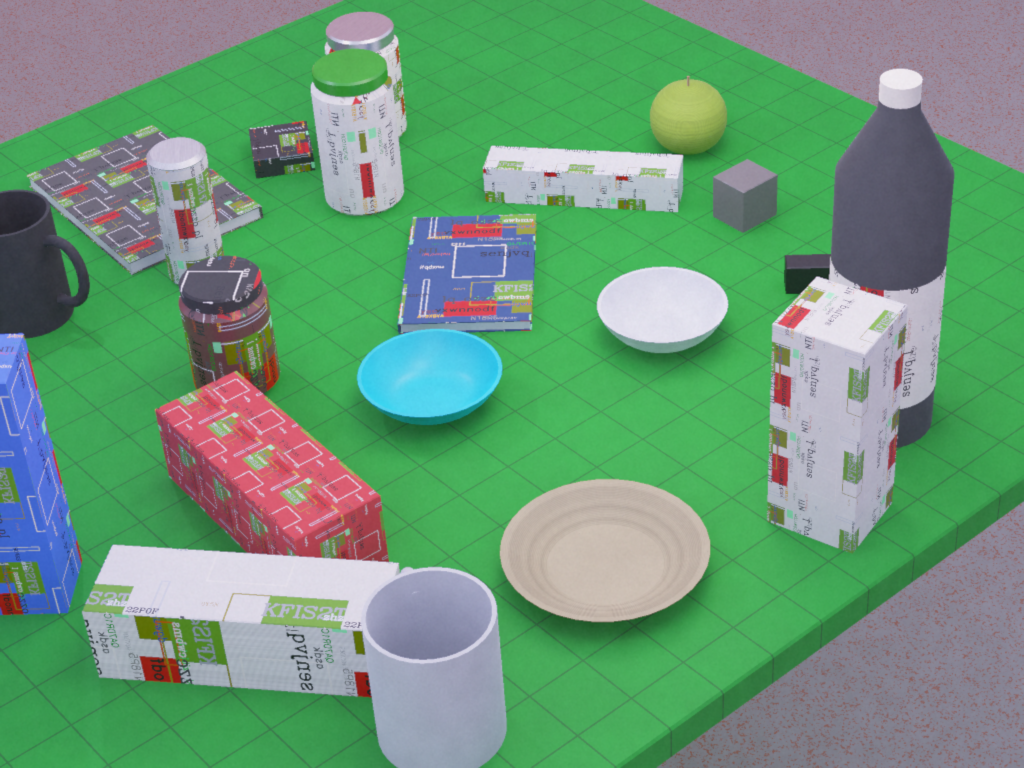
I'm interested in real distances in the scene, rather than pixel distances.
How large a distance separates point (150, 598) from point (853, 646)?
1.142 metres

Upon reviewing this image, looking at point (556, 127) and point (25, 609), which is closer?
point (25, 609)

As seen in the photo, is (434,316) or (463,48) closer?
(434,316)

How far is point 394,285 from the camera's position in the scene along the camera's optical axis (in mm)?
1801

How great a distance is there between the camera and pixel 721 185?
6.000 feet

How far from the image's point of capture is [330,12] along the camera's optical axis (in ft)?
7.360

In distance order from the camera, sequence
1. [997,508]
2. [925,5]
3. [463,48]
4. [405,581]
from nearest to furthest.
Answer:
[405,581]
[997,508]
[463,48]
[925,5]

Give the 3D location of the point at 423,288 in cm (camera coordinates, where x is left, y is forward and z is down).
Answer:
(8.0, 177.4, -8.6)

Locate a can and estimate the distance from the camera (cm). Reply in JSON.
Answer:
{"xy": [184, 203], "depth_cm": 175.5}

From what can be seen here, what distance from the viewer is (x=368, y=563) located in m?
1.405

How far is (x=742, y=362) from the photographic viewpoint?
1679 millimetres

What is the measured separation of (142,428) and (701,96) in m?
0.641

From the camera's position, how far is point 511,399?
165.6cm

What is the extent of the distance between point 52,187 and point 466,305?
47.5 centimetres

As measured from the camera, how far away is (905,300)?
148.8 cm

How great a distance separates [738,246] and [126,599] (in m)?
0.703

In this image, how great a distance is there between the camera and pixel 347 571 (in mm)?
1400

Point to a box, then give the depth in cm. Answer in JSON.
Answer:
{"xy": [267, 476], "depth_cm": 148.3}

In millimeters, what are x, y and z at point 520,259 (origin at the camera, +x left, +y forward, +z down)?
(-8, 1802, -114)
